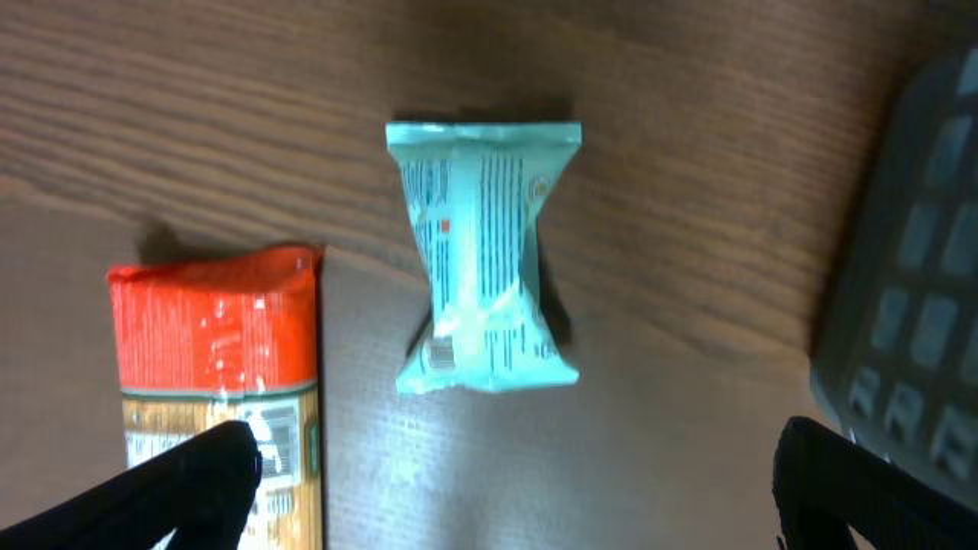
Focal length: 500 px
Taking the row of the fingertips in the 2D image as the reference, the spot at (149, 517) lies below it.
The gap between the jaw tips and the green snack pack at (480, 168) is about 15.1 centimetres.
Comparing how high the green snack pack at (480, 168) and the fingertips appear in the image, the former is higher.
